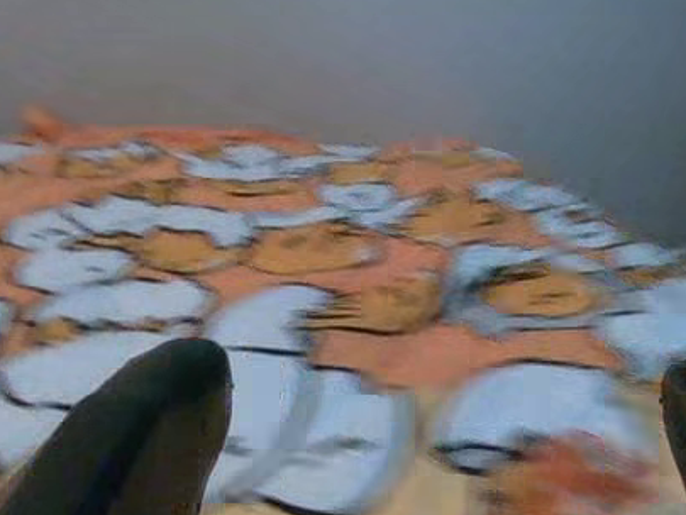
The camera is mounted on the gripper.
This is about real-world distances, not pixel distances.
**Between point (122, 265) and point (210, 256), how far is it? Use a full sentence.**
As the crow flies, point (210, 256) to point (122, 265) is 7.8 centimeters.

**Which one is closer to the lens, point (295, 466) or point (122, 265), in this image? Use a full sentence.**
Of point (295, 466) and point (122, 265), nearest the camera position is point (295, 466).

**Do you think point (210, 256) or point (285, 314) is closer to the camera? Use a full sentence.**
Of point (285, 314) and point (210, 256), the one nearer the lens is point (285, 314).

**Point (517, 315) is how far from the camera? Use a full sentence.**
The z-distance from the camera to point (517, 315) is 52.2 centimeters.

